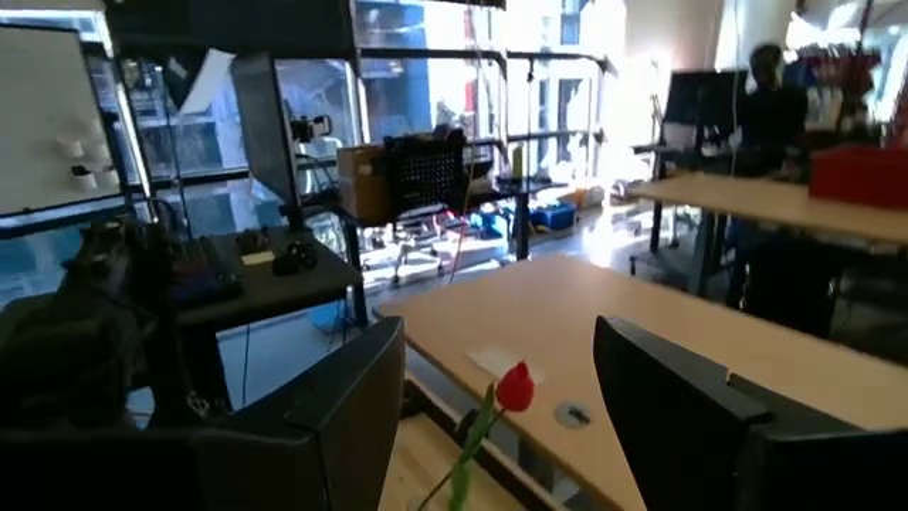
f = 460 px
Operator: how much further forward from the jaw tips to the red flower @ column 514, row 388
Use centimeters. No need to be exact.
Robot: About 28 cm.
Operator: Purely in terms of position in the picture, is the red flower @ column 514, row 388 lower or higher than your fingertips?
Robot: Lower.
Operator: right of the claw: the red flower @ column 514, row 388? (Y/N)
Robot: Y.
